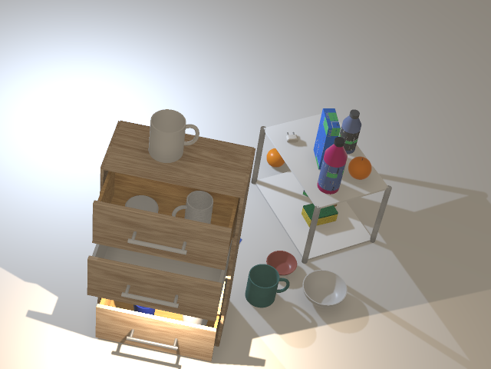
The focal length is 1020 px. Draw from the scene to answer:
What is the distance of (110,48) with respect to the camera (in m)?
3.82

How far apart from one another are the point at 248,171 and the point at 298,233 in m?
0.76

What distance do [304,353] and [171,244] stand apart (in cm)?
68.3

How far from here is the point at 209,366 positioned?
2895mm

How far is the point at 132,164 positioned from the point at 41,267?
70.6 cm

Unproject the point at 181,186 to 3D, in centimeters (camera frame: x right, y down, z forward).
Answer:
(-16.3, 0.5, 259.7)

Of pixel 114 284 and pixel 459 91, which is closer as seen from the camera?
pixel 114 284

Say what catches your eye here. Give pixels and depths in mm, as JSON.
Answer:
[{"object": "bowl", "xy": [324, 288], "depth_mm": 3134}]

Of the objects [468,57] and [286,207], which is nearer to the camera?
[286,207]

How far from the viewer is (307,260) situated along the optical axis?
3194 mm

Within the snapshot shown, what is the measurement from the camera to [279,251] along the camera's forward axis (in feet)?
10.45

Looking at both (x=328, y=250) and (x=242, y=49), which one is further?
(x=242, y=49)

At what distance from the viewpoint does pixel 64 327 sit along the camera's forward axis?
9.604 feet

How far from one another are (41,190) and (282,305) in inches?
34.18

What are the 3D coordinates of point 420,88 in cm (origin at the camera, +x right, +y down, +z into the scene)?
(66.3, -36.1, 386.6)

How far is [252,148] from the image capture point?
8.567ft

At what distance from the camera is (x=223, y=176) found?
2531 millimetres

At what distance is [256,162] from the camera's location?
3.34 meters
